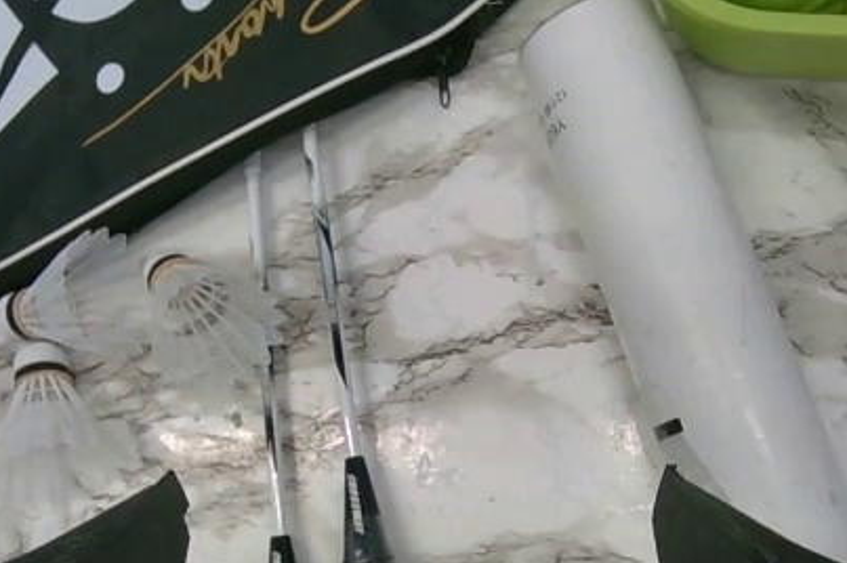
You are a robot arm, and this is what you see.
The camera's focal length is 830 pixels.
Prompt: After rotating this photo by 360 degrees, is the white shuttlecock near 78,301 to the left or right of the white tube?
(1) right
(2) left
Response: (2)

Prompt: A stop to keep the white shuttlecock from being dragged toward the gripper should go on which side of the white shuttlecock, right or left, in the camera's view?
(1) right
(2) left
Response: (1)

Prompt: Where, left or right, would the black cover near 120,36 be in a left-right mirrored copy of the picture?
(1) right
(2) left
Response: (1)

Prompt: Would the white tube be left of centre in a horizontally flipped copy of this image?
(1) no
(2) yes
Response: (2)

